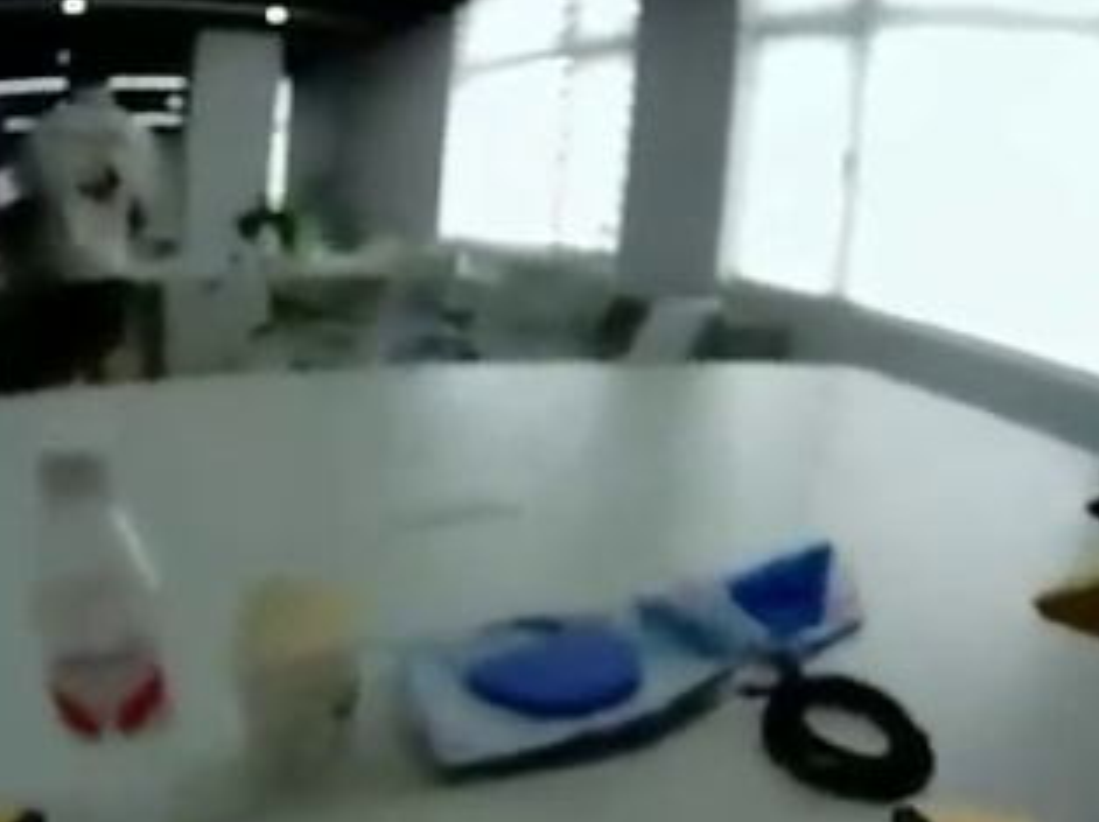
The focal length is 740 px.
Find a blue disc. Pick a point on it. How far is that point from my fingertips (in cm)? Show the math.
Where the fingertips would meet: at (450, 792), depth ~ 12.4 cm
Blue disc: at (554, 673), depth ~ 41.6 cm
Ahead = object depth - fingertip depth = 41.6 - 12.4 = 29.2 cm
Right of the fingertips ~ 5.4 cm
Down from the fingertips ~ 4.5 cm
Total distance = sqrt(ahead**2 + right**2 + down**2) = sqrt(29.2**2 + 5.4**2 + 4.5**2) = 30.0 cm
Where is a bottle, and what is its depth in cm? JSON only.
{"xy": [103, 673], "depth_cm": 24.9}
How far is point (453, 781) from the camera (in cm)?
34.5
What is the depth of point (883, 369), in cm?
232.2
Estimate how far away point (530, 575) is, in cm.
56.1
